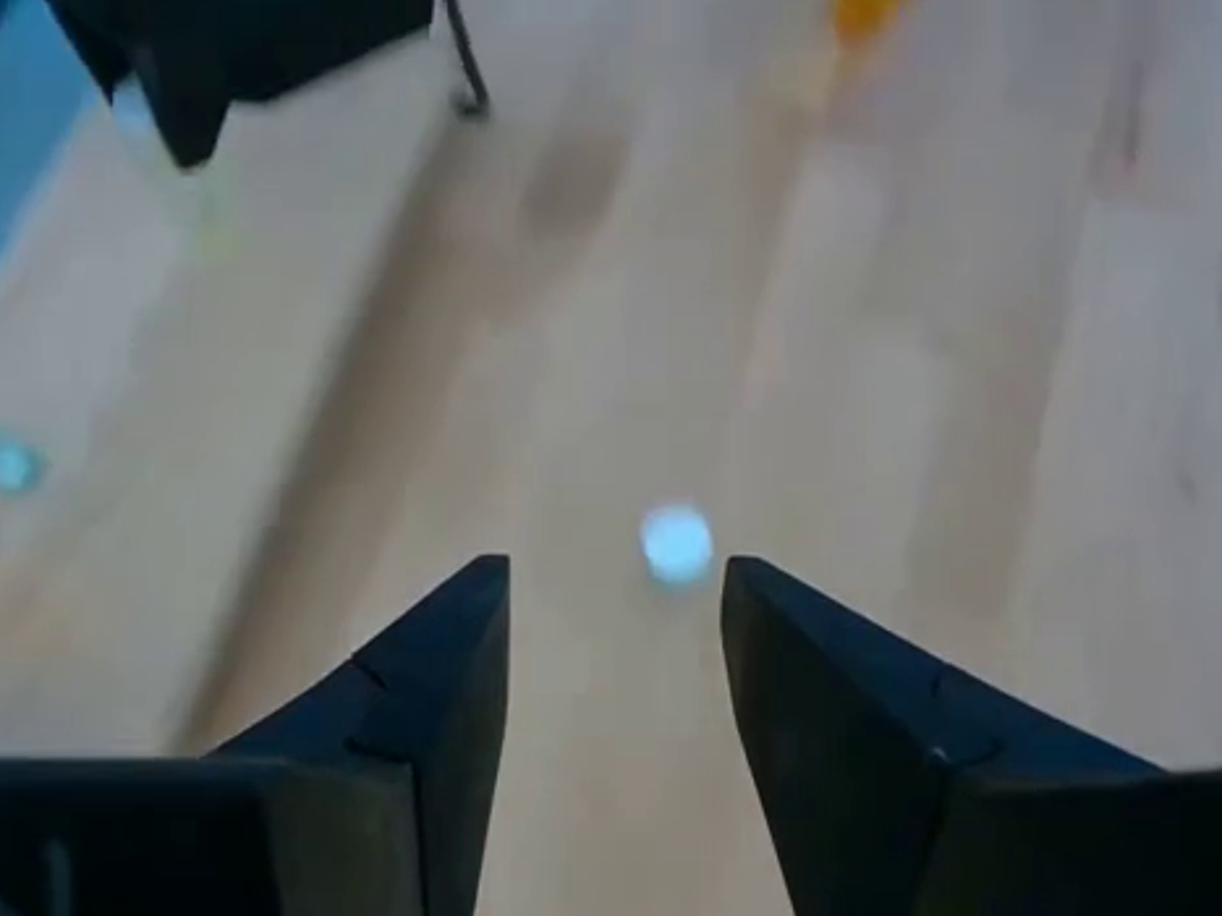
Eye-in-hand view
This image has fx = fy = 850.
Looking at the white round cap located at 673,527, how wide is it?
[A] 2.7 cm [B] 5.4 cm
A
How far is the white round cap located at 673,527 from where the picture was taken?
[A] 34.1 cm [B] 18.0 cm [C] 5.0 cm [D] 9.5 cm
A
